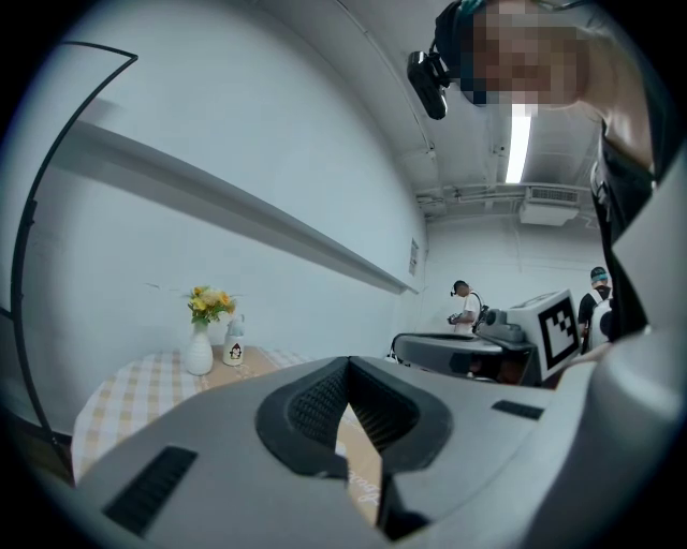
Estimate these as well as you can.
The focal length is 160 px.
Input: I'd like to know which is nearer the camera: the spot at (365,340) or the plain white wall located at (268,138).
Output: the plain white wall located at (268,138)
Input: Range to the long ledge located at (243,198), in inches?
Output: 24.2 inches
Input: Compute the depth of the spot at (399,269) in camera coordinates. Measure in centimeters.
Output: 179.3 centimeters
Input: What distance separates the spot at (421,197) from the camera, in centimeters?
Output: 231.0 centimeters
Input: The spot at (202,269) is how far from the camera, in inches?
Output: 22.7 inches
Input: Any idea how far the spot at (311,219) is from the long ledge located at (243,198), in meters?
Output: 0.364 meters
